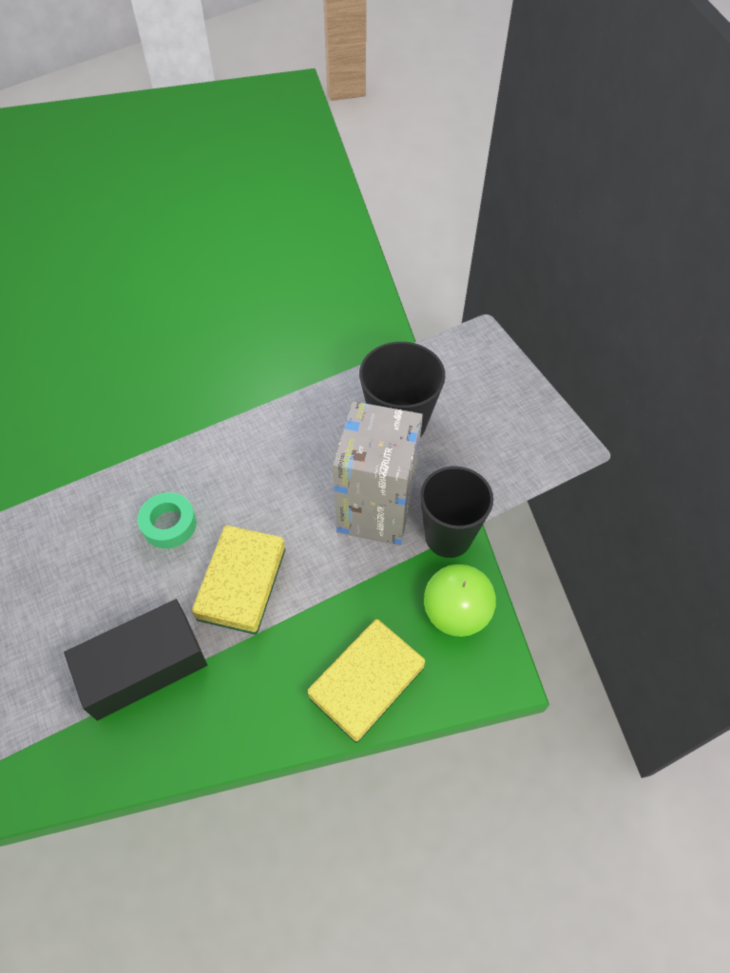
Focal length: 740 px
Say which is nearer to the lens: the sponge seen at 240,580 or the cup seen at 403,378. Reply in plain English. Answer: the sponge
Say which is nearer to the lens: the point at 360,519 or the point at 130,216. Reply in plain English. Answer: the point at 360,519
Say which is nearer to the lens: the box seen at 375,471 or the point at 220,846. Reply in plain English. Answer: the box seen at 375,471
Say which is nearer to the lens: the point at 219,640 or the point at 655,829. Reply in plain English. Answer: the point at 219,640
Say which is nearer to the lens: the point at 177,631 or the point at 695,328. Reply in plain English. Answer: the point at 177,631
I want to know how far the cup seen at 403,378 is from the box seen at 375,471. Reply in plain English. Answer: Around 20.8 centimeters.
